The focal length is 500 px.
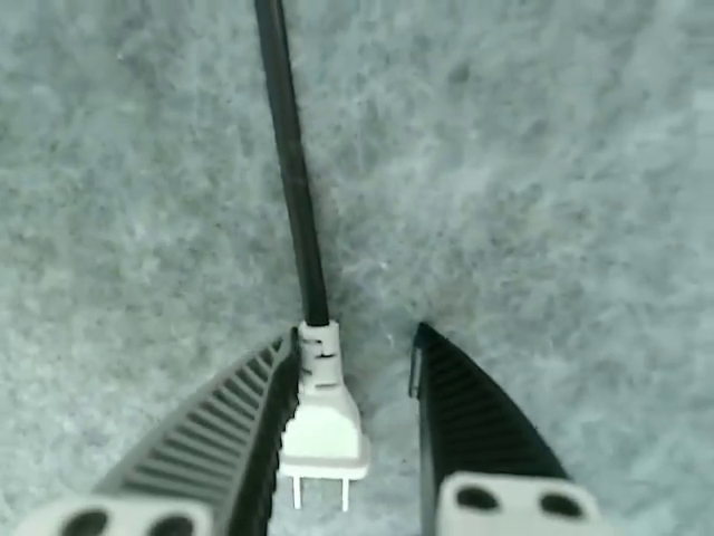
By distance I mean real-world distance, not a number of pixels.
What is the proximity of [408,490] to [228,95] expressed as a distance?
125 mm

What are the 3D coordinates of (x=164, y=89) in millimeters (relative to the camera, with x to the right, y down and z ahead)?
(-45, -43, 121)

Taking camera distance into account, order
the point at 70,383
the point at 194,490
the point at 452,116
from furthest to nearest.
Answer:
the point at 70,383
the point at 452,116
the point at 194,490

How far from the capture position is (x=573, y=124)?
4.49 inches

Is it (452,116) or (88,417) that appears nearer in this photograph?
(452,116)

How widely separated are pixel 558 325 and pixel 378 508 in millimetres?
82

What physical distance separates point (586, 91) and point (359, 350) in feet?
0.277

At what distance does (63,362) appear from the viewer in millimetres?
154

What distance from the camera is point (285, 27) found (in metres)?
0.111

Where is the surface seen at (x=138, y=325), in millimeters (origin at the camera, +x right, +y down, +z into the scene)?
(-62, 16, 147)

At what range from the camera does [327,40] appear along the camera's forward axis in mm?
111

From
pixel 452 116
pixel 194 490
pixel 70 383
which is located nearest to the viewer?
pixel 194 490

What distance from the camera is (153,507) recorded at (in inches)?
2.88

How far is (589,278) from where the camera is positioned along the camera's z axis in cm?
12.8

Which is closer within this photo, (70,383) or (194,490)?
(194,490)

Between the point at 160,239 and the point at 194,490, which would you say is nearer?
the point at 194,490

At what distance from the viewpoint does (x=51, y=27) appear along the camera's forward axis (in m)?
0.117

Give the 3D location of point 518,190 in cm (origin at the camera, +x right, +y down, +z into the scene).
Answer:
(3.9, -1.9, 12.1)

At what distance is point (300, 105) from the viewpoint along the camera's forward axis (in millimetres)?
118

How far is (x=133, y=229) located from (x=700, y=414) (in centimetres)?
16.2

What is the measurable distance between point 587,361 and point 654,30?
3.18 inches

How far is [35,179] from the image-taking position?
13.2 centimetres

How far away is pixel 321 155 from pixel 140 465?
76mm
